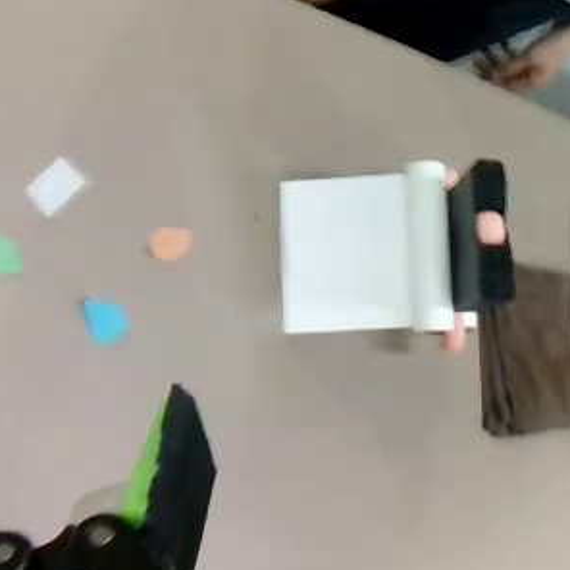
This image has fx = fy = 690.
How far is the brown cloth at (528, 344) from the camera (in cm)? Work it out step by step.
Physical span ~ 16.0 cm
Edge pixels: (523, 266), (534, 431)
Span in the image = sqrt((534 - 523)**2 + (431 - 266)**2) = 165 px
Distance = focal length * physical span / span in the image = 690 * 16.0 / 165 = 66.9 cm
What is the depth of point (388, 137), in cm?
55.7
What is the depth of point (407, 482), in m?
0.510
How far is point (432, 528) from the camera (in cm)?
52.1
